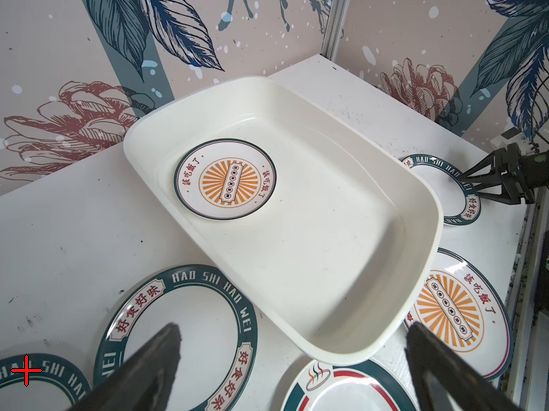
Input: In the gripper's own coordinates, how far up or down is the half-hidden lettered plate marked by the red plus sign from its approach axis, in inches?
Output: Should be 7.1 inches down.
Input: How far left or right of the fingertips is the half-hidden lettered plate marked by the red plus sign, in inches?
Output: Estimate: 11.3 inches left.
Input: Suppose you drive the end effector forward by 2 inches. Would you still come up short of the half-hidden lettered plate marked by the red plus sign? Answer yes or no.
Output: yes
